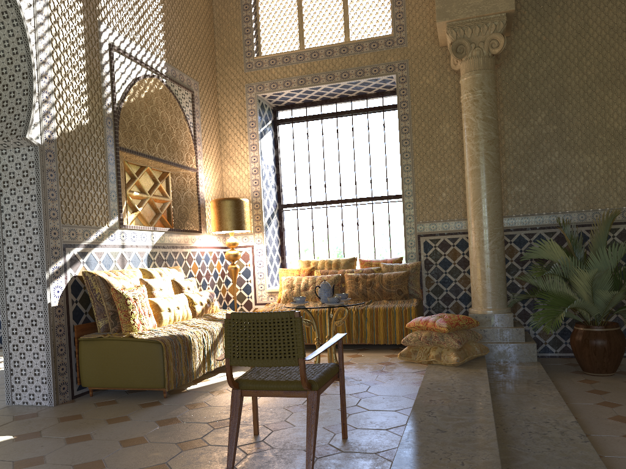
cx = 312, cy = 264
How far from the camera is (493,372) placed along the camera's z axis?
25.6 feet

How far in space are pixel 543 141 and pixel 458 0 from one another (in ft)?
9.20

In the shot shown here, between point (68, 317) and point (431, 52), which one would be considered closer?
point (68, 317)

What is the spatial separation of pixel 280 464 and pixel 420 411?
5.96 ft

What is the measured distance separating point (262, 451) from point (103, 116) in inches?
212

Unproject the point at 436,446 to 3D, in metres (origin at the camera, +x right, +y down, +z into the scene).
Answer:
(1.01, 1.49, 4.45)

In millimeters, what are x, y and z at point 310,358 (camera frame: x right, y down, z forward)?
(-16, 698, 4014)

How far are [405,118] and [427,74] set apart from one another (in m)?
0.88

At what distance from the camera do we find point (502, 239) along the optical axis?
8971mm

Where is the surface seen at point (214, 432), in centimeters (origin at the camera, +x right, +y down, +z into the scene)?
(-93, 159, 511)

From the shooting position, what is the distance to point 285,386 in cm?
425

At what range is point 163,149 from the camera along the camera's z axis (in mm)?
9043

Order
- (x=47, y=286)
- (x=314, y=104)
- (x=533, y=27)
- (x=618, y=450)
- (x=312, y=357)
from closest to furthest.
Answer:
1. (x=312, y=357)
2. (x=618, y=450)
3. (x=47, y=286)
4. (x=533, y=27)
5. (x=314, y=104)

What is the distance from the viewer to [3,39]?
252 inches

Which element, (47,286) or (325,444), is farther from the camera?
(47,286)

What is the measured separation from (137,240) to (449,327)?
15.7ft

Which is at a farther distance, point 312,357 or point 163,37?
point 163,37

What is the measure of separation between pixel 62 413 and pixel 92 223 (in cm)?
251

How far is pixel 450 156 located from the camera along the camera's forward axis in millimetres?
9910

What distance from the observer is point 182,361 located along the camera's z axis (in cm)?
673

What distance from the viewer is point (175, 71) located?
957 centimetres

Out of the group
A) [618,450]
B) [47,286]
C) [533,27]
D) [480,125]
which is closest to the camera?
[618,450]

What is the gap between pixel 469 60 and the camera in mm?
8925
